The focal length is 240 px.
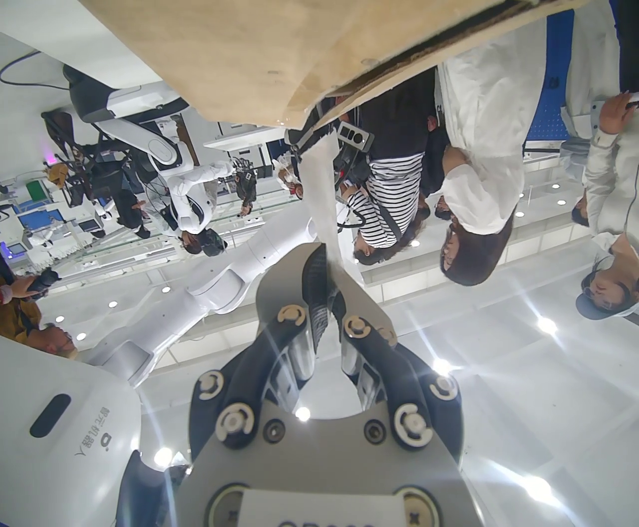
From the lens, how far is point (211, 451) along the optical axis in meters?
0.055

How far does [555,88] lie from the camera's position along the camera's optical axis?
160.1 cm

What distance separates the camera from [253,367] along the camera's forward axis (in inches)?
2.88

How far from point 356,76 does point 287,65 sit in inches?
1.70

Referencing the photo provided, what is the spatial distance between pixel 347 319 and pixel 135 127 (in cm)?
209.6

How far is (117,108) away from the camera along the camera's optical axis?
1323mm

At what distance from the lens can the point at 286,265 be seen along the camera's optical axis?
0.119 metres

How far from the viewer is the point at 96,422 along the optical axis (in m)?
0.330

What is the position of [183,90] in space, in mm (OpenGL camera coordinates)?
(-99, 121, -158)

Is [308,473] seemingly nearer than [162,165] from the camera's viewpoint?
Yes

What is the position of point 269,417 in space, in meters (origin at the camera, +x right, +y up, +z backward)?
(-0.015, -0.041, -0.062)

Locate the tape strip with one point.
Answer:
(322, 195)

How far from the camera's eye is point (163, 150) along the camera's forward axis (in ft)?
5.158

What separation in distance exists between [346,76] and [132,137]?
1.994 m

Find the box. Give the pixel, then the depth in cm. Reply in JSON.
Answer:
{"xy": [239, 55], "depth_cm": 11.0}

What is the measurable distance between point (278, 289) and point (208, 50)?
113mm

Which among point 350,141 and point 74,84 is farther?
point 74,84

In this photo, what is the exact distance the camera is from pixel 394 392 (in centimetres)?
6.6
